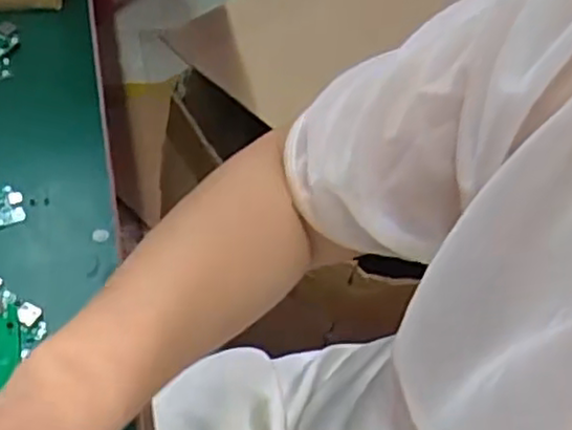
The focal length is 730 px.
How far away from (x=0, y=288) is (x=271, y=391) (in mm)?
219

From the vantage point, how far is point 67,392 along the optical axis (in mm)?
272

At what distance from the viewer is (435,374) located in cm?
28.8

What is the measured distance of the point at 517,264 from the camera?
0.859ft

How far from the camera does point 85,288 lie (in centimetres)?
41.2

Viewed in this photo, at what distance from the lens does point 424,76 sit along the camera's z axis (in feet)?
1.027

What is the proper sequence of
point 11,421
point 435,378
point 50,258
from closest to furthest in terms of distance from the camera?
1. point 11,421
2. point 435,378
3. point 50,258

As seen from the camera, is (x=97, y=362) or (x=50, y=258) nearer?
(x=97, y=362)

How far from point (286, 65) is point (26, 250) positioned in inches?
24.98

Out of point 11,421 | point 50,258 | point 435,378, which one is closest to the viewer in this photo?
point 11,421

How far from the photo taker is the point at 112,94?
158.3cm

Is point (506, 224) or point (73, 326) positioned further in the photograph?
point (73, 326)

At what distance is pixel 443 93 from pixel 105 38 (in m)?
1.581

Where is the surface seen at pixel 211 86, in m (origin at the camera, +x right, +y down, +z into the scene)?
(-0.083, -0.140, 0.797)

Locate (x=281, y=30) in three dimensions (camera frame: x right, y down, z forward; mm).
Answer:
(-8, -238, 958)

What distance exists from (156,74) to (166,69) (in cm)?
3.0

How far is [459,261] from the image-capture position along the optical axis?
280mm

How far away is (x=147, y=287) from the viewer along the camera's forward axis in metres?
0.324

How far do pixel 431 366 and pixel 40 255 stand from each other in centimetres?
24.6

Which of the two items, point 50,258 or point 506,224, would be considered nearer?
point 506,224

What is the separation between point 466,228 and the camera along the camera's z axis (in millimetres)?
278

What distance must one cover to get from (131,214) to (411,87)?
1.123m

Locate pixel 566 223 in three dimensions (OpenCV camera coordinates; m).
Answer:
(0.092, 0.003, 0.256)
